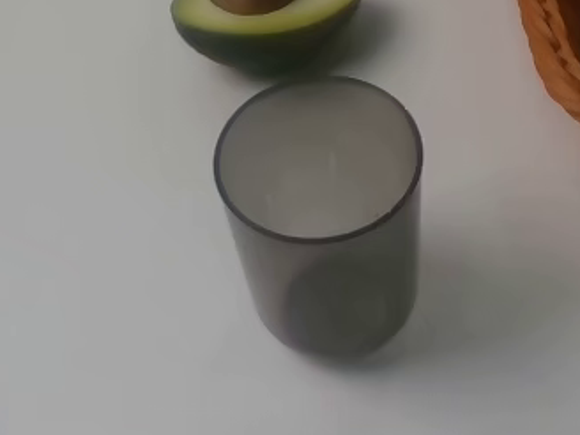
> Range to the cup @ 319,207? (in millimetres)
292 millimetres
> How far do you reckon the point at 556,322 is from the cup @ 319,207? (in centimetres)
10.6 centimetres
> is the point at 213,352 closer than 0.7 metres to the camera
Yes
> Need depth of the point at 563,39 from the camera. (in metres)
0.355 metres
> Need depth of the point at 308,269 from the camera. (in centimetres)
29.5 centimetres
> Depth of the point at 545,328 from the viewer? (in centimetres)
35.2 centimetres
